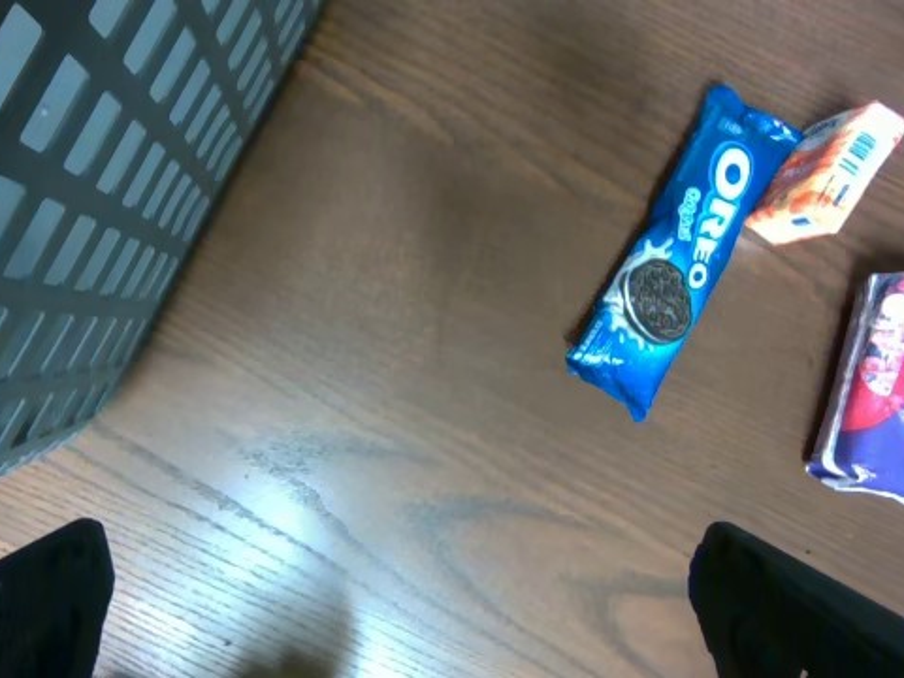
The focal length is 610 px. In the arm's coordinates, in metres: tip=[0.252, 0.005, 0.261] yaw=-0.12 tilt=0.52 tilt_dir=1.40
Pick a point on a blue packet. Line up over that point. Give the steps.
Blue packet: at (742, 142)
Going straight down, the gripper lands at: (380, 425)
Error right in the picture: about 0.207 m
Error up in the picture: about 0.167 m
Picture right, in the arm's axes = (cos(yaw), sin(yaw)) = (cos(-0.12), sin(-0.12)) = (0.993, -0.120)
Picture up, in the arm's axes = (-sin(yaw), cos(yaw)) = (0.120, 0.993)
Move = error right * picture right + error up * picture up = 0.207 * (0.993, -0.120) + 0.167 * (0.120, 0.993) = (0.226, 0.141) m
New position = tip + move = (0.252, 0.005) + (0.226, 0.141) = (0.478, 0.146) m
Length of the move = sqrt(0.226^2 + 0.141^2) = 0.266 m
Lined up before moving (within 0.02 m)? 0.266 >= 0.02, so no
